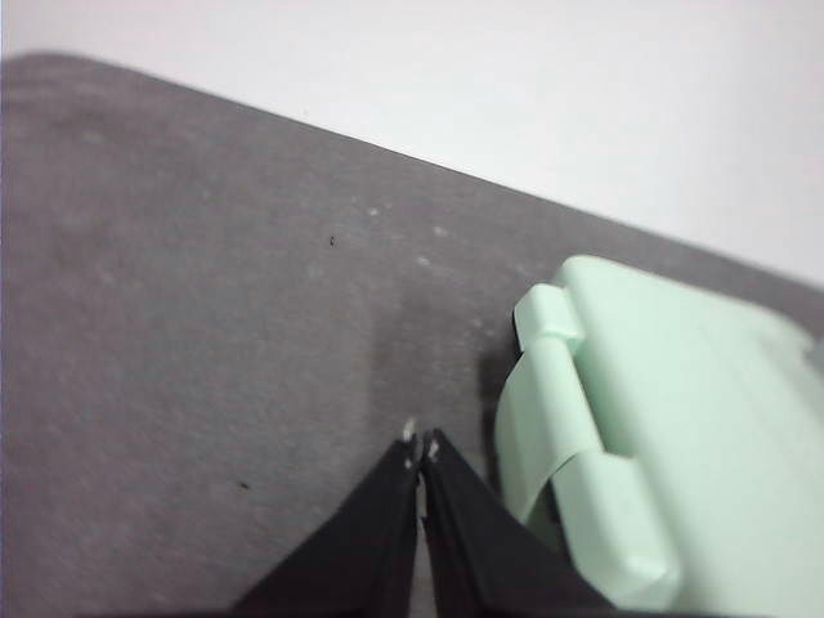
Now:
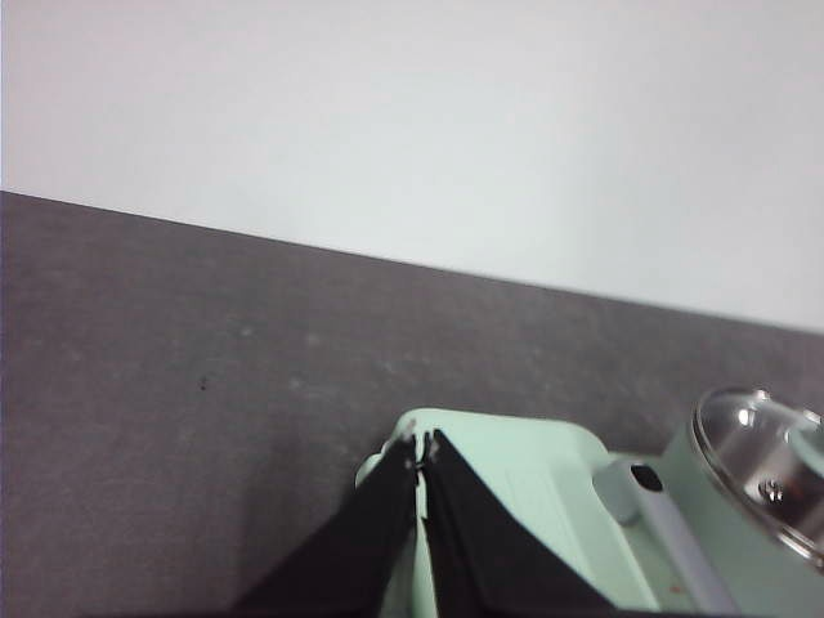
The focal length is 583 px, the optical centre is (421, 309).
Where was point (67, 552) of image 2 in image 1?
[188, 339]
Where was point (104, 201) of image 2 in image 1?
[238, 94]
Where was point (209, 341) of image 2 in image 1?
[336, 211]
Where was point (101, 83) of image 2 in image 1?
out of view
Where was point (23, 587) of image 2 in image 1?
[138, 358]
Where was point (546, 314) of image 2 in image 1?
[686, 262]
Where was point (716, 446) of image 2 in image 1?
out of view
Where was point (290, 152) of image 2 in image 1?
[429, 55]
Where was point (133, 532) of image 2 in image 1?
[258, 338]
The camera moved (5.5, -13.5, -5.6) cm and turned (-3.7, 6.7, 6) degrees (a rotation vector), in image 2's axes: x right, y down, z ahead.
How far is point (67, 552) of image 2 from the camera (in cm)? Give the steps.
In image 1: (188, 339)
Lens distortion: small
Corrected for the turn = (188, 339) rotated by (3.7, -6.7, -6) degrees = (108, 331)
Parallax in y = 331 − 552 = -221 px
Pixels from centre = 331 − 309 = 22 px
Depth = (focal length × move down − pixels from centre × move ahead) ÷ parallax = (583 × (-13.5) − 22 × (-5.6)) ÷ (-221) = (-7870.5 − (-123.2)) ÷ (-221) = -7747.3 ÷ (-221) = 35.1 cm
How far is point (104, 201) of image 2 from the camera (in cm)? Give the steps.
In image 1: (238, 94)
Lens distortion: small
Corrected for the turn = (238, 94) rotated by (3.7, -6.7, -6) degrees = (128, 64)
Parallax in y = 64 − 201 = -137 px
Pixels from centre = 64 − 309 = -245 px
Depth = (focal length × move down − pixels from centre × move ahead) ÷ parallax = (583 × (-13.5) − (-245) × (-5.6)) ÷ (-137) = (-7870.5 − 1372) ÷ (-137) = -9242.5 ÷ (-137) = 67.5 cm
